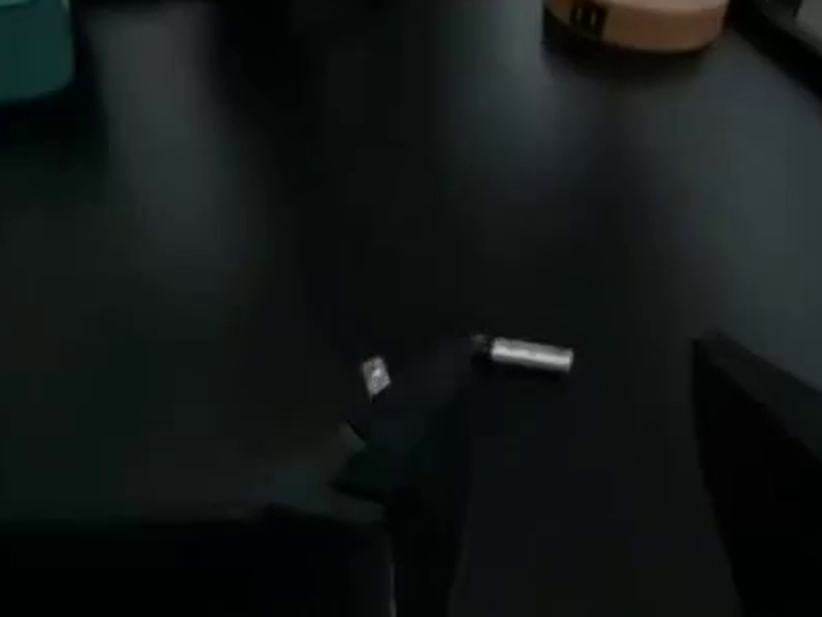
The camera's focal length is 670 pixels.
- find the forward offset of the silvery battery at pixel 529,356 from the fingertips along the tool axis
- ~0.144 m.
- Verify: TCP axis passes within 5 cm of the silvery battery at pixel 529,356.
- Nope.
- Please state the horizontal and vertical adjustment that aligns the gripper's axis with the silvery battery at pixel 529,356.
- 0.003 m left / 0.081 m down.
